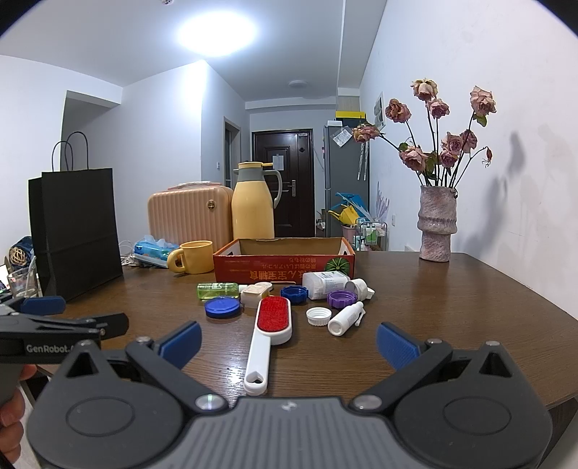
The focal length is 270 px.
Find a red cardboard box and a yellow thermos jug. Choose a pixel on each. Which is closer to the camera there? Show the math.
Red cardboard box: pixel (281, 259), depth ≈ 59.7 cm
Yellow thermos jug: pixel (251, 204), depth ≈ 82.0 cm
Depths: 59.7 < 82.0
Closer: red cardboard box
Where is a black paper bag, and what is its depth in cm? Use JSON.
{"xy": [73, 222], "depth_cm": 50.5}
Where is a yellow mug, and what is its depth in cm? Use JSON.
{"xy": [195, 254], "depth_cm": 69.6}
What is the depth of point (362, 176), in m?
3.154
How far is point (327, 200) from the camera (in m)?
3.320
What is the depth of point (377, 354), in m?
0.340
